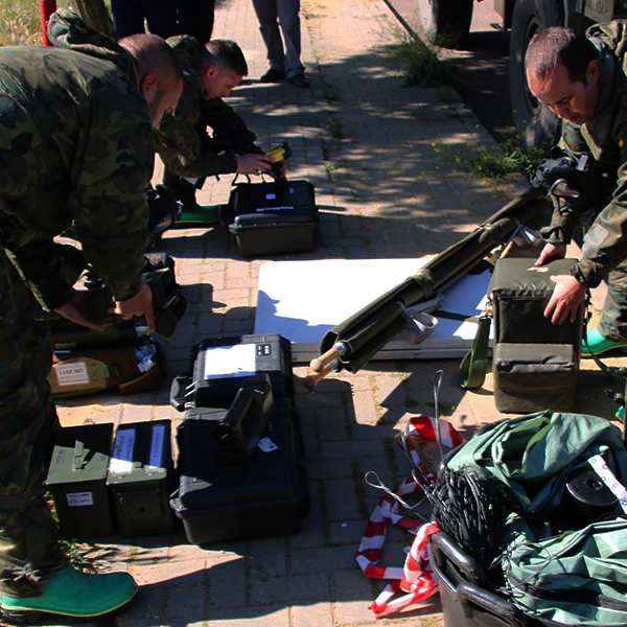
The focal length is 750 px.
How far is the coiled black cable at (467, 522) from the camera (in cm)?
199.5
